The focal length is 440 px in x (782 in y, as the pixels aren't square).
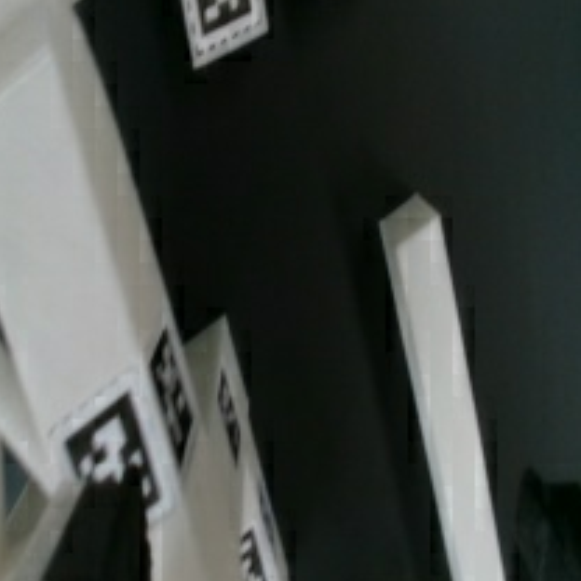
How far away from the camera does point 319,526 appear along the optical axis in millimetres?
247

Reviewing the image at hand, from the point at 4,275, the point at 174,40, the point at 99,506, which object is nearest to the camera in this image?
the point at 99,506

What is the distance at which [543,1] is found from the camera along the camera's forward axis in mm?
209

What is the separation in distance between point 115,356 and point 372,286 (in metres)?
0.140

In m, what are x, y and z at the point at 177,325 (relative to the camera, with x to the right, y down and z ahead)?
(-0.057, 0.010, 0.224)

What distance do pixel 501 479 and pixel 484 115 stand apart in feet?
0.381

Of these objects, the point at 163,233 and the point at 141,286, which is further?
the point at 163,233

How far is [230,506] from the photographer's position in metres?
0.166

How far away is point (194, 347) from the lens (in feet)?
0.712

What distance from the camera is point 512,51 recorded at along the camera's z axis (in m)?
0.212

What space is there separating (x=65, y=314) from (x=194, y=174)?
0.335ft

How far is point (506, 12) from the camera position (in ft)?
0.684

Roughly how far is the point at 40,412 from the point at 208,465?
0.053 meters

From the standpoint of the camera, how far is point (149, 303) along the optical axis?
0.133 m

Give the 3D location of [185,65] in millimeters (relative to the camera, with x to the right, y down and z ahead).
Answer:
(-48, -58, 204)

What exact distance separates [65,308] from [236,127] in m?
0.109

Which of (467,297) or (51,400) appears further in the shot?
(467,297)

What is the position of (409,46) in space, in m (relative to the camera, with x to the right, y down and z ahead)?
(0.057, -0.066, 0.209)

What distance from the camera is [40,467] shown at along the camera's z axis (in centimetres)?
13.3

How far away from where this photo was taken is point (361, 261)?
22.4cm

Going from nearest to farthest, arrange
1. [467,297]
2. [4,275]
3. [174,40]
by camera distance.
[4,275]
[174,40]
[467,297]

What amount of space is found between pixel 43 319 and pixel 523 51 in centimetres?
21.3

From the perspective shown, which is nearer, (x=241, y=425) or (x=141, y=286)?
(x=141, y=286)
